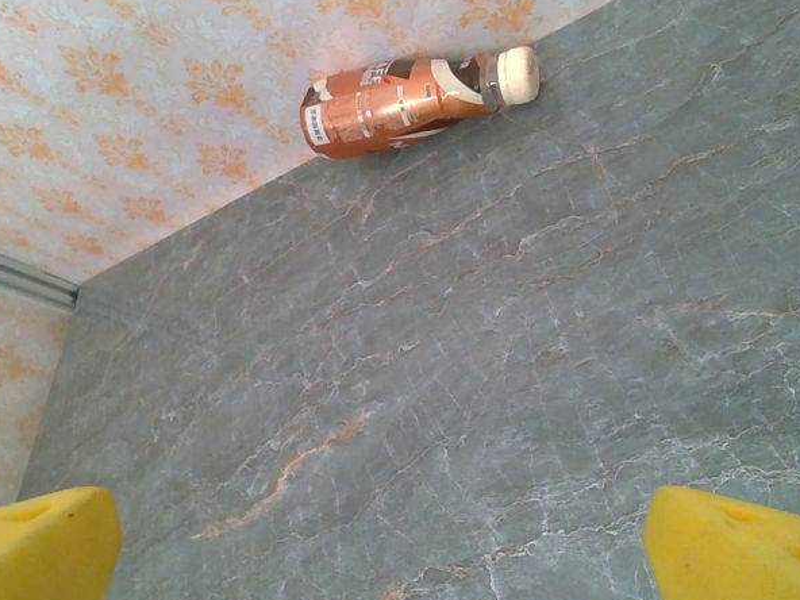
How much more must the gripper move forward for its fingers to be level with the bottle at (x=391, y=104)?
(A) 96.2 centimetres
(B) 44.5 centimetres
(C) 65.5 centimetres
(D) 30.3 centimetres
D
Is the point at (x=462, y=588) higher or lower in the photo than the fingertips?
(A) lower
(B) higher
A
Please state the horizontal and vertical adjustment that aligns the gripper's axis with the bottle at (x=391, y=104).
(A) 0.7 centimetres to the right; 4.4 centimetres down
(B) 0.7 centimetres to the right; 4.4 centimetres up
B
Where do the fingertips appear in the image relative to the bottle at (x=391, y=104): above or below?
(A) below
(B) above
A
